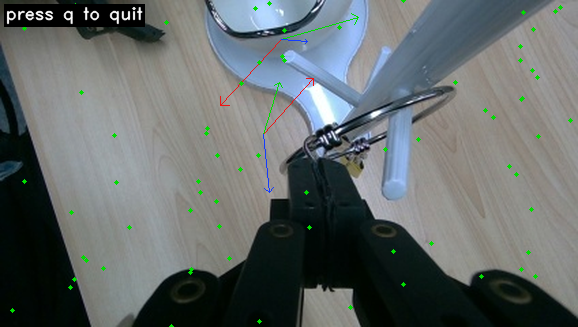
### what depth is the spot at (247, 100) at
12 inches

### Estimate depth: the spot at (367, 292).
3 inches

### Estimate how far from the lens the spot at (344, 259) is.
3 inches

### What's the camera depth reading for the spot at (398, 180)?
3 inches

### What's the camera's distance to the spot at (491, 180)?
12 inches

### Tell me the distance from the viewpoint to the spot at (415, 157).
12 inches

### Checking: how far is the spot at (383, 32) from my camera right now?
12 inches

